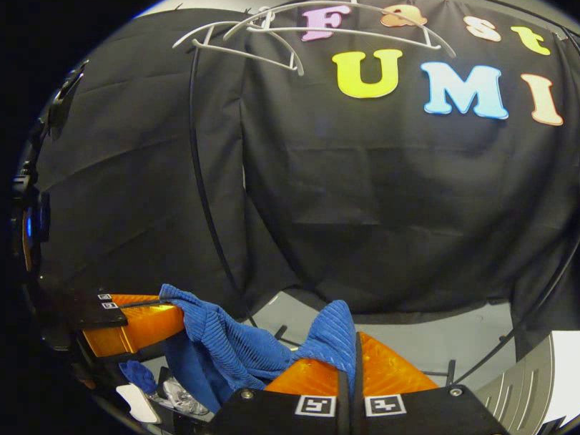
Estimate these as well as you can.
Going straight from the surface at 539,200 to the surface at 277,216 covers 120.7 cm.
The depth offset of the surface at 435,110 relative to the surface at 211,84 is -19.8 cm.
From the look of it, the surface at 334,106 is 81.2 cm from the camera.
